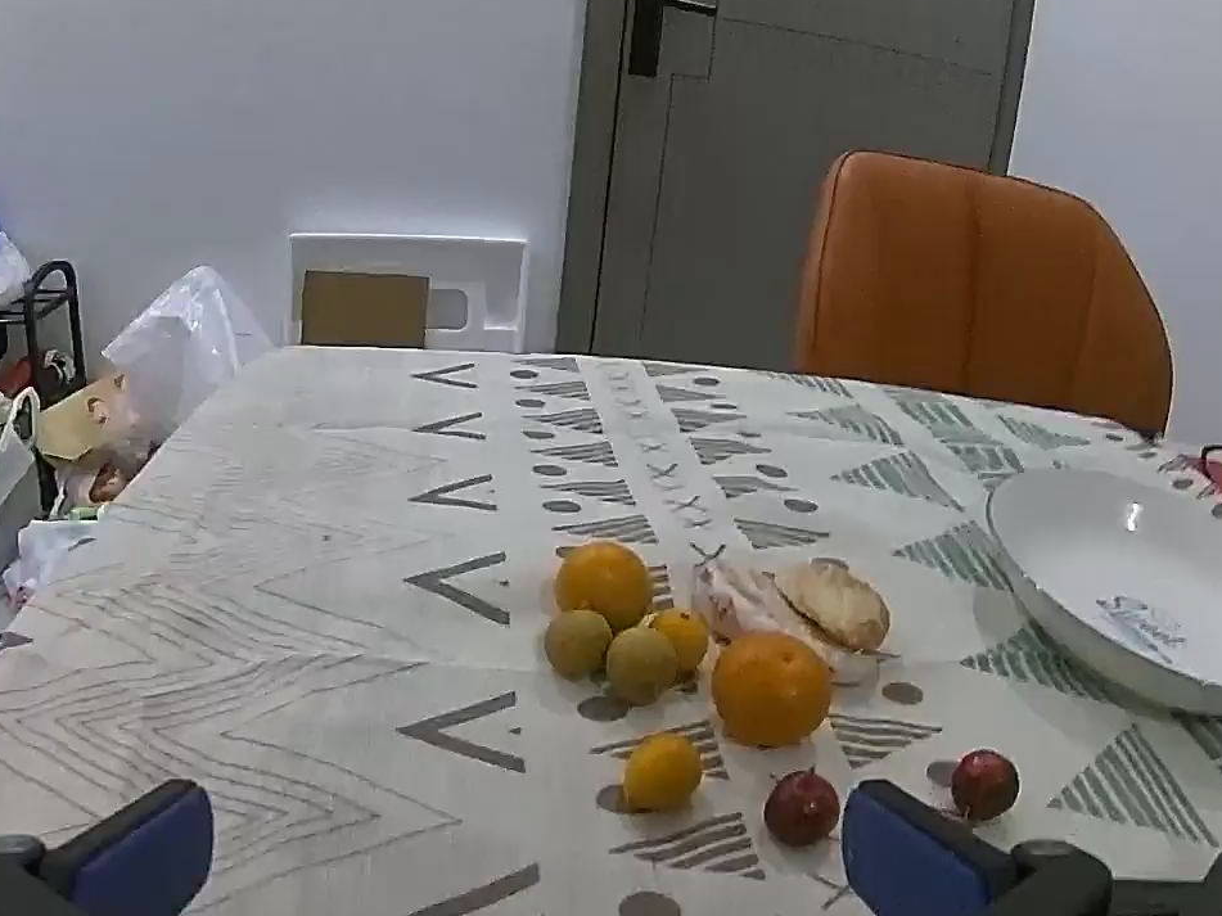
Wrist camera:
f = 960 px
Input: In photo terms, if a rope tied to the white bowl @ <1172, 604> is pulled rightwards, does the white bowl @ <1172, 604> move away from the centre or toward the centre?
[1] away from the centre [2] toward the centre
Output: 1
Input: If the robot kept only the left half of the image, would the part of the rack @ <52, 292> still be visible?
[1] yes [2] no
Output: 1
